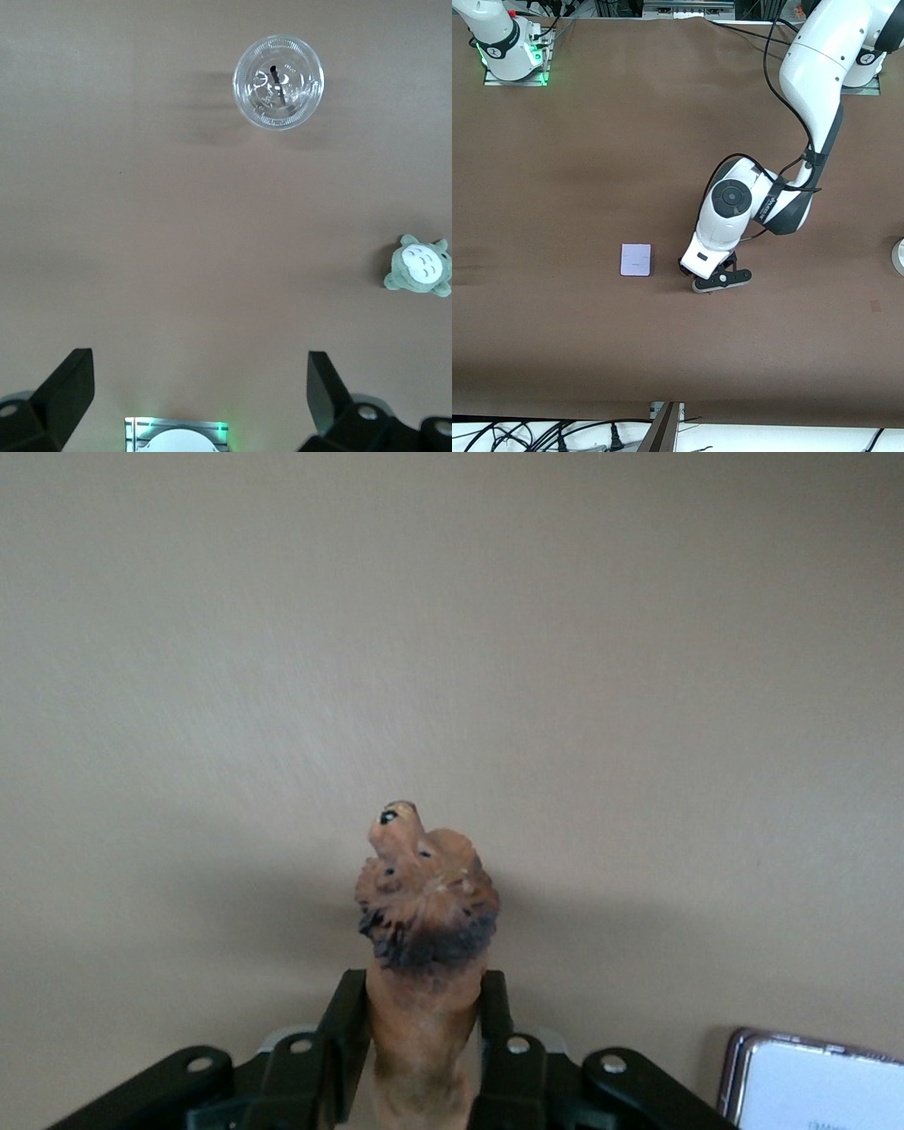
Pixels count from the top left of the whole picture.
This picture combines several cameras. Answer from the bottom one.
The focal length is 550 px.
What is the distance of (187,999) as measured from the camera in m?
0.20

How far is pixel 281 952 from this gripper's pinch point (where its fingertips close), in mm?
68

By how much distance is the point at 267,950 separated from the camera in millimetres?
203

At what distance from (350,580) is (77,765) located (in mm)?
121

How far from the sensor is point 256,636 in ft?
0.67

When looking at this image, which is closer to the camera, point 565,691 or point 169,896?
point 169,896

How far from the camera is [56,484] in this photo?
0.647 feet

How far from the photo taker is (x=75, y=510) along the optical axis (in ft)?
0.65

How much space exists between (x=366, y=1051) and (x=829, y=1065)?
0.20m

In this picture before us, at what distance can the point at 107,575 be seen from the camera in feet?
0.65

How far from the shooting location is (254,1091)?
0.352 feet

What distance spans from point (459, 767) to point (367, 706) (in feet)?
0.14

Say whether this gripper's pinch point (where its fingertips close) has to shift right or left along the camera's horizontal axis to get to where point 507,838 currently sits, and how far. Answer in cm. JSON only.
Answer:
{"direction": "right", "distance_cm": 3.1}

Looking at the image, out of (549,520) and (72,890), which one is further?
(549,520)

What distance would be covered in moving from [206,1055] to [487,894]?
6.6cm

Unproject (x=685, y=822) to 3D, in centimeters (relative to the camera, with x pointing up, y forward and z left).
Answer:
(-1.1, 22.7, -9.5)

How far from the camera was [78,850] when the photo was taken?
195 millimetres

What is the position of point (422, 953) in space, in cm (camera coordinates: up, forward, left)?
(-3.4, 11.8, 0.7)

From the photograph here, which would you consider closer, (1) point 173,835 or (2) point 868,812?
(1) point 173,835

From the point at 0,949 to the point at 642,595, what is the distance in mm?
277

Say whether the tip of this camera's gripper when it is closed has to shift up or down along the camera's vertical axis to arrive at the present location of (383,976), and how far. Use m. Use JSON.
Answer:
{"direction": "up", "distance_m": 0.019}

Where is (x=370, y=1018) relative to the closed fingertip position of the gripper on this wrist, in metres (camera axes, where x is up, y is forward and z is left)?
(0.004, -0.020, 0.012)

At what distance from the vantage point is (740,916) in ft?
0.75

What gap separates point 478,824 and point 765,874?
0.413 feet

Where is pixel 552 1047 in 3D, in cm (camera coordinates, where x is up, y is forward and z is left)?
(-6.8, 14.9, -2.6)
